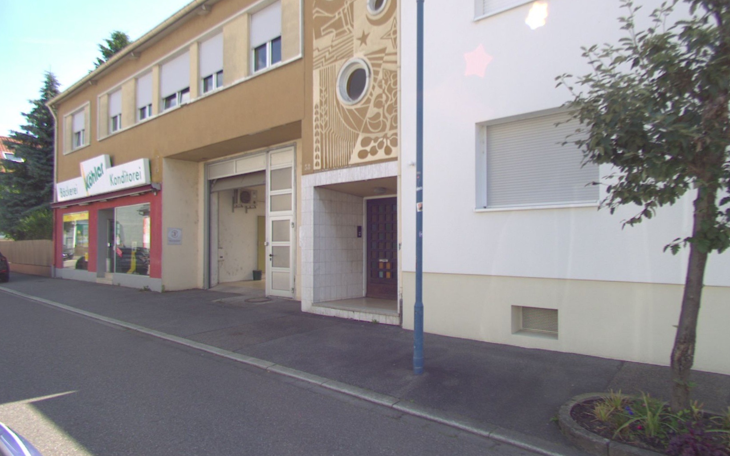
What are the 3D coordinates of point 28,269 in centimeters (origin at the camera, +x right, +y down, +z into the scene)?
(-1704, 205, 2313)

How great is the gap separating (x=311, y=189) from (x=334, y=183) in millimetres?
625

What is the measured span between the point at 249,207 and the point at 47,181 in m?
14.3

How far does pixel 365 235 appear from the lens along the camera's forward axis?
10000mm

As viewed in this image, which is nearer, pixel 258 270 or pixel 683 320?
pixel 683 320

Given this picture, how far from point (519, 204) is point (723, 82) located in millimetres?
3108

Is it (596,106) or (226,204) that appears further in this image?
(226,204)

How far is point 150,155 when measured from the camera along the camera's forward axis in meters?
14.0

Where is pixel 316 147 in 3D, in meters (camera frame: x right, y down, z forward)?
(-0.97, -1.58, 9.06)

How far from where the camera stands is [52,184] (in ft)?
74.1

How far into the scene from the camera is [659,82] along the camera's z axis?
2814mm

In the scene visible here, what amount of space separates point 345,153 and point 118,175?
10.3 m

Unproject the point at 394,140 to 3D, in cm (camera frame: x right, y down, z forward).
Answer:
(52, -148, 775)

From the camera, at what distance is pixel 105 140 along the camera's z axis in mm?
16653

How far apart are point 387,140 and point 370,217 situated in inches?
96.6

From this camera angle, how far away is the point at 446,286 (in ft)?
22.3

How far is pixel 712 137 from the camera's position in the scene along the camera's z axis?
304 cm

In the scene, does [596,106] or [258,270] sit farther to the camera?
[258,270]

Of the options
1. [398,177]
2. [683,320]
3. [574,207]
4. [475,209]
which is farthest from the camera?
[398,177]

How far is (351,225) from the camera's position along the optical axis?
9.72 m

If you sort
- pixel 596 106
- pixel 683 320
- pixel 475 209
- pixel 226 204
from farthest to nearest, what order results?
pixel 226 204 > pixel 475 209 > pixel 683 320 > pixel 596 106

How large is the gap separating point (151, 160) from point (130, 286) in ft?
13.5

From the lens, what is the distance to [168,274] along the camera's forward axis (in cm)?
1353
